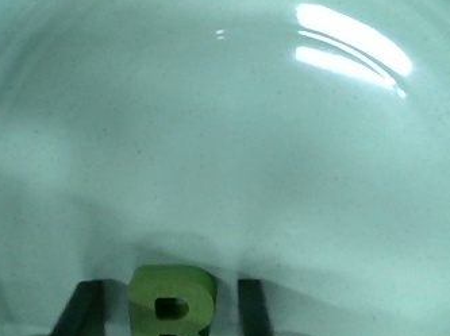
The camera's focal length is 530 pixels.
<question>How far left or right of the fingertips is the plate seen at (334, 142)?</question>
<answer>Maybe 47 millimetres right.</answer>
